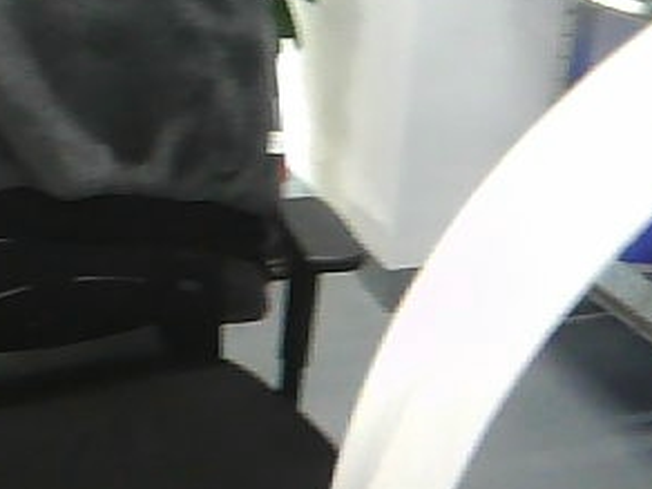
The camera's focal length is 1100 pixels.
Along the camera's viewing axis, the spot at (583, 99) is ten centimetres out.
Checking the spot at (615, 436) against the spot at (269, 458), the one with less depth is the spot at (269, 458).
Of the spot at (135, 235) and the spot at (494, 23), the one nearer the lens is the spot at (135, 235).
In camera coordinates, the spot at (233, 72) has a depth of one hundred forty-four centimetres.
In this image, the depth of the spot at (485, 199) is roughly ten centimetres.
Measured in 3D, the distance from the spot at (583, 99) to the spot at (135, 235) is one hundred thirty-nine centimetres.
